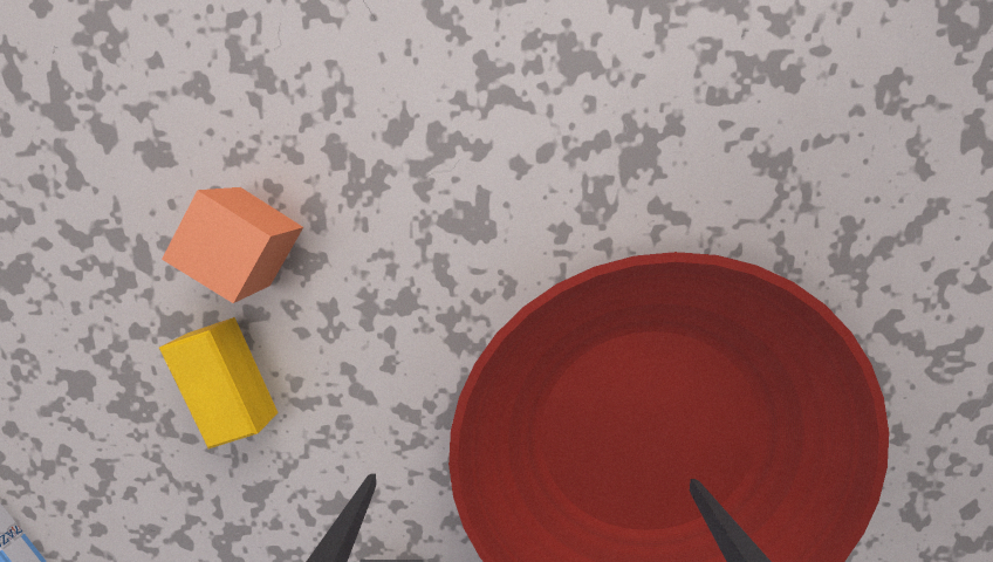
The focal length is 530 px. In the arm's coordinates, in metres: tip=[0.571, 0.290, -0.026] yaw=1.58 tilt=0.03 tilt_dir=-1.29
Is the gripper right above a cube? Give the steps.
Cube: pixel (232, 242)
Spot straight below the gripper: (530, 431)
Offset right in the image ≈ -0.092 m
Offset up in the image ≈ 0.069 m
Image right, in the arm's axes = (cos(yaw), sin(yaw)) = (cos(1.58), sin(1.58)) = (-0.009, 1.000)
Image up, in the arm's axes = (-sin(yaw), cos(yaw)) = (-1.000, -0.009)
Move = offset right · image right + offset up · image up = -0.092 · (-0.009, 1.000) + 0.069 · (-1.000, -0.009) = (-0.068, -0.093) m
Target = tip + move = (0.571, 0.290) + (-0.068, -0.093) = (0.503, 0.197) m
Length of the move = √((-0.068)² + (-0.093)²) = 0.115 m
Lined up (within 0.02 m)? 0.115 ≥ 0.02, so no
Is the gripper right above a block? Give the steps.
Block: pixel (220, 383)
Spot straight below the gripper: (530, 431)
Offset right in the image ≈ -0.105 m
Offset up in the image ≈ 0.020 m
Image right, in the arm's axes = (cos(yaw), sin(yaw)) = (cos(1.58), sin(1.58)) = (-0.009, 1.000)
Image up, in the arm's axes = (-sin(yaw), cos(yaw)) = (-1.000, -0.009)
Move = offset right · image right + offset up · image up = -0.105 · (-0.009, 1.000) + 0.020 · (-1.000, -0.009) = (-0.019, -0.105) m
Target = tip + move = (0.571, 0.290) + (-0.019, -0.105) = (0.552, 0.185) m
Length of the move = √((-0.019)² + (-0.105)²) = 0.107 m
Lined up (within 0.02 m)? 0.107 ≥ 0.02, so no
